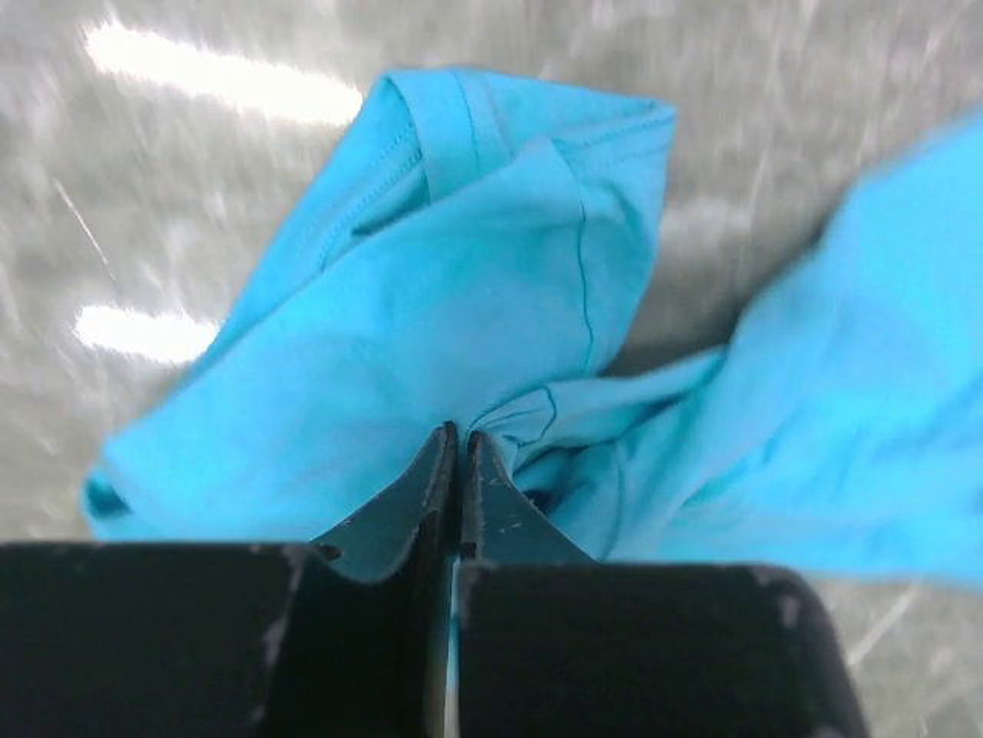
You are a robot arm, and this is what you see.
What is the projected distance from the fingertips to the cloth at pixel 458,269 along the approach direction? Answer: ~65 mm
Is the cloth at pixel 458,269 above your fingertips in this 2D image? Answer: yes
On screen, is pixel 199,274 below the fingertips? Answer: no
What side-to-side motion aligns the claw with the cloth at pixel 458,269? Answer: 5 mm left
